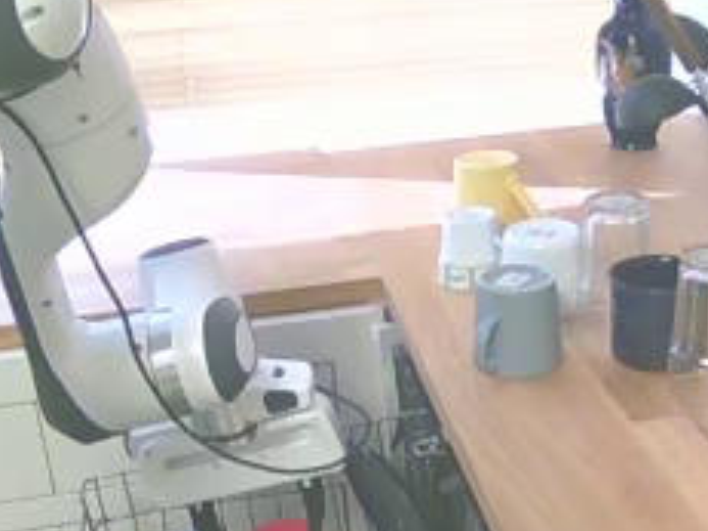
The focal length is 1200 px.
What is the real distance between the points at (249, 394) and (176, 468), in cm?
11.6
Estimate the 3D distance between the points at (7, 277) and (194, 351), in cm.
15.7
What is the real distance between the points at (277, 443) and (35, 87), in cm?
52.2
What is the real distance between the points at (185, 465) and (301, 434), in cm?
11.6
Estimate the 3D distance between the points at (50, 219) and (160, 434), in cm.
32.6
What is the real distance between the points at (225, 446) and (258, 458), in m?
0.034
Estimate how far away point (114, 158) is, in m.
0.849
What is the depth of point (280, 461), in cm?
115.6
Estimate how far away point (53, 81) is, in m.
0.701
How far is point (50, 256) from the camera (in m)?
0.909
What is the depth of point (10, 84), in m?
0.690
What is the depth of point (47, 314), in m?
0.949
